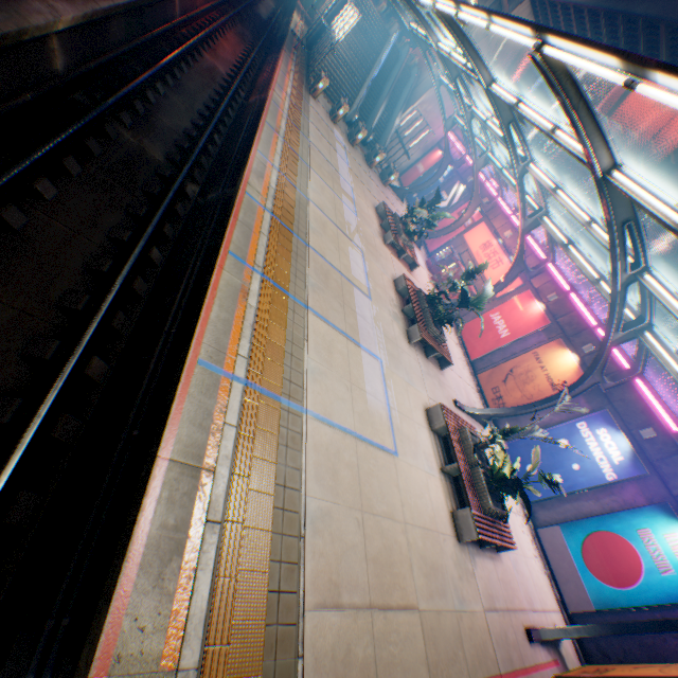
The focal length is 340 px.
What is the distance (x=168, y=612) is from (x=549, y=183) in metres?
15.7

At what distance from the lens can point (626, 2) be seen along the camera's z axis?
18.4m

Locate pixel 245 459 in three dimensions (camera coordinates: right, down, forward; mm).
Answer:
(-1440, 1847, 5207)

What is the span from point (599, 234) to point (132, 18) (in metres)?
15.8

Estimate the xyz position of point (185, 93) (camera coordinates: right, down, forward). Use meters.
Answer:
(-5.45, -8.73, 12.07)

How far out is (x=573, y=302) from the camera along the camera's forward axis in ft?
52.1

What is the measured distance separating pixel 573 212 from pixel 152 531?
14078mm

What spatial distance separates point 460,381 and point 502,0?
3148cm

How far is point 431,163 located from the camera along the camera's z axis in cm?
3186

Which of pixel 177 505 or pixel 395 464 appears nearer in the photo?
pixel 177 505

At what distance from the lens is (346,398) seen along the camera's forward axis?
8125 mm

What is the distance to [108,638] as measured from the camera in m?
3.18

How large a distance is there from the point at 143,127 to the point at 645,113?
81.4 ft

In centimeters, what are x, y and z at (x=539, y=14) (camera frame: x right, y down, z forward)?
(1558, -2520, 2631)

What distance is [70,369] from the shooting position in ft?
15.7

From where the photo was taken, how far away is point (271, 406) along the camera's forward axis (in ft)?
20.2

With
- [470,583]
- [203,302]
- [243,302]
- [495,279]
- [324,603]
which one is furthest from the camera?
[495,279]

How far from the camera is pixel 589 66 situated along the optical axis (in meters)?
4.48

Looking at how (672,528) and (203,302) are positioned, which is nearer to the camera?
(203,302)

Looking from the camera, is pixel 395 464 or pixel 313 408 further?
pixel 395 464

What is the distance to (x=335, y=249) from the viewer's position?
1227cm

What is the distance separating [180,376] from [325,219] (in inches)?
378

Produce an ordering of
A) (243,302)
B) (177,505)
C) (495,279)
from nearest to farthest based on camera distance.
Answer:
(177,505), (243,302), (495,279)
